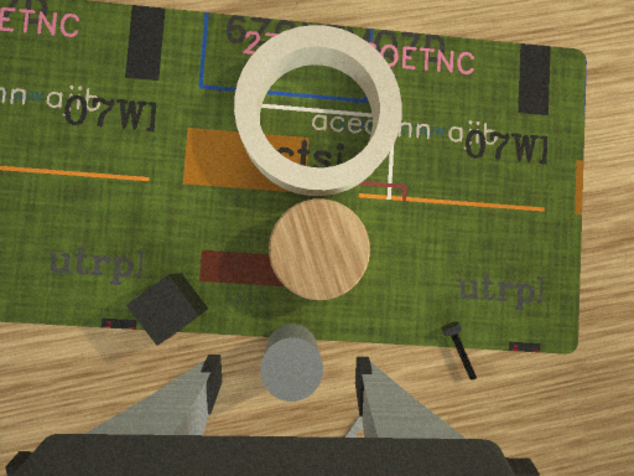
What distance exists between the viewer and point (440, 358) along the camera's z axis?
27.7cm

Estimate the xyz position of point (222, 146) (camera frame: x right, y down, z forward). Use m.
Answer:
(-0.063, -0.060, 0.276)

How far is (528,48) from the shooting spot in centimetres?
29.2

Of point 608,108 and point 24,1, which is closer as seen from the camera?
point 24,1

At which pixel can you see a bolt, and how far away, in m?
[453, 334], 0.266 m

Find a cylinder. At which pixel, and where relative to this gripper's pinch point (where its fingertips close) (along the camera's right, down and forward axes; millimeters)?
(318, 249), offset (12, -44, 86)

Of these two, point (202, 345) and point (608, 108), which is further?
point (608, 108)

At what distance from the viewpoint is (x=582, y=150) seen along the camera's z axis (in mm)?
290

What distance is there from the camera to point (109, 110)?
27.2 cm

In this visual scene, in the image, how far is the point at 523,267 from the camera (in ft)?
0.93

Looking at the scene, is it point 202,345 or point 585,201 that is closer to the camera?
point 202,345

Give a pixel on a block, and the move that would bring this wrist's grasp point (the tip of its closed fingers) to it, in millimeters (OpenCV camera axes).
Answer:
(167, 308), offset (-75, -11, 78)

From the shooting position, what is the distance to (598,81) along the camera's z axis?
0.29 metres

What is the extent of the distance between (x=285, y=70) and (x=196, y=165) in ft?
0.28

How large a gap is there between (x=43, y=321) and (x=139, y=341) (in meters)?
0.06

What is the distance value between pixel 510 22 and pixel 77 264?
0.34m

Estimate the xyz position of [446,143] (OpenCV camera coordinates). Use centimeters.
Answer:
(8.8, -6.5, 28.5)

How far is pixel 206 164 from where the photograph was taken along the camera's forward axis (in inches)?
10.80

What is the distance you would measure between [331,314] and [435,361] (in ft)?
0.25

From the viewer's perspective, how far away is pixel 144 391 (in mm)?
264
